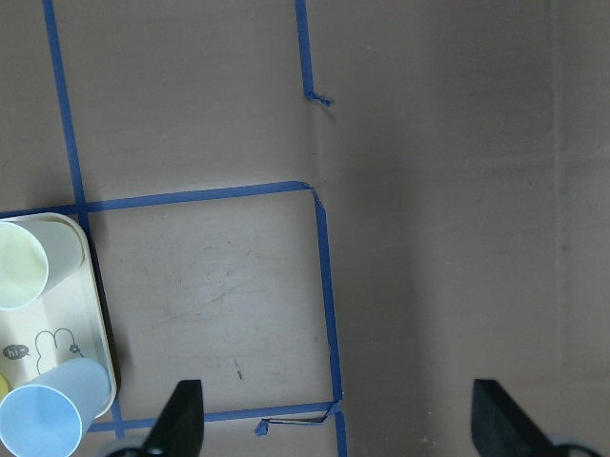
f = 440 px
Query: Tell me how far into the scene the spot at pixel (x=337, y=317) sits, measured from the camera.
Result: approx. 18.3 inches
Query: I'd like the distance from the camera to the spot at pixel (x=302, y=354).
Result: approx. 18.6 inches
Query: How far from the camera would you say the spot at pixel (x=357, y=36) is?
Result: approx. 16.8 inches
